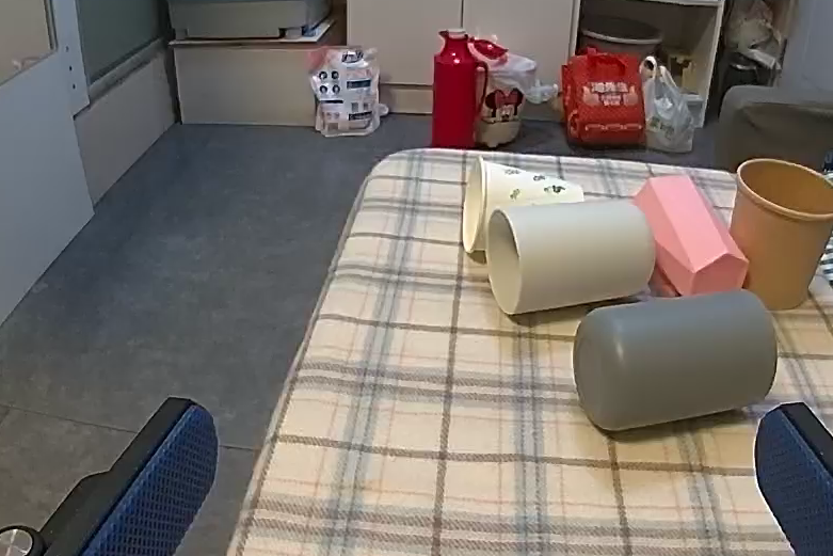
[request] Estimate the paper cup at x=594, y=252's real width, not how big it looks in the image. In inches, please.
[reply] Approximately 2.6 in
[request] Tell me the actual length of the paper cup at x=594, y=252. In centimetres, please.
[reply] Approximately 11.7 cm
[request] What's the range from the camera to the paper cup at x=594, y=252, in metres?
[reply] Approximately 0.427 m
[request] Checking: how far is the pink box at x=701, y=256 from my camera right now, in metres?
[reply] Approximately 0.443 m
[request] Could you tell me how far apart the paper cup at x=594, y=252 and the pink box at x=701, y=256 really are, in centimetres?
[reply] Approximately 8.1 cm
